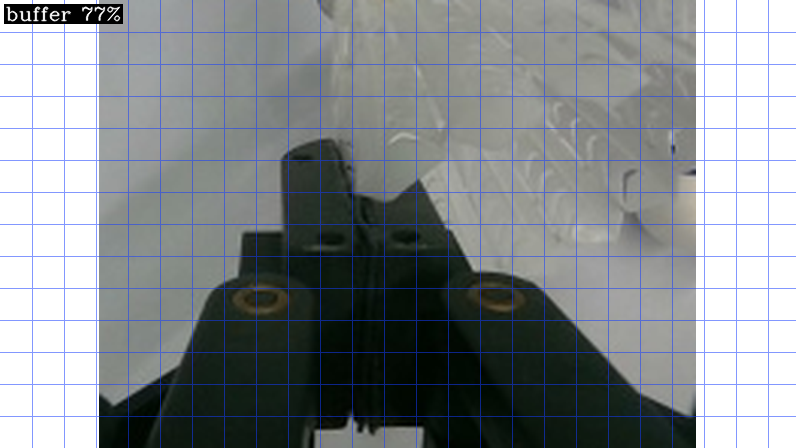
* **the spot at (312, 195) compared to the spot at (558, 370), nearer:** The spot at (558, 370).
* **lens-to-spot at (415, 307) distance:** 8.8 cm.
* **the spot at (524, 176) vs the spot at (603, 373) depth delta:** 4.5 cm.
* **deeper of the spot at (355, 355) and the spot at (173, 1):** The spot at (173, 1).
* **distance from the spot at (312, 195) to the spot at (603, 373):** 4.9 cm.
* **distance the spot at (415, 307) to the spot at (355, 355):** 1.0 cm.
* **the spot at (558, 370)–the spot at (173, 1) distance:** 13.2 cm.
